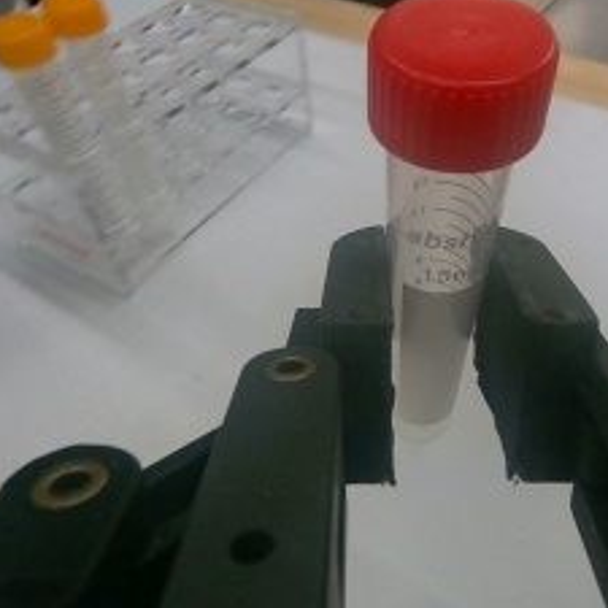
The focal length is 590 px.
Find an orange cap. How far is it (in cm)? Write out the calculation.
Position in the image: (20, 36)
Opposite edges: (20, 14), (20, 68)
Apparent size = 68 - 14 = 54 px
Actual size ~ 1.8 cm
Distance = focal length * actual size / apparent size = 590 * 1.8 / 54 = 19.7 cm
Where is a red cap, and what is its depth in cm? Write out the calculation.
Position in the image: (460, 47)
Opposite edges: (371, 81), (552, 81)
Apparent size = 552 - 371 = 181 px
Actual size ~ 1.8 cm
Distance = focal length * actual size / apparent size = 590 * 1.8 / 181 = 5.9 cm
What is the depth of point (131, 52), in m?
0.292
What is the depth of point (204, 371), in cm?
24.7
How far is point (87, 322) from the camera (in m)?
0.265
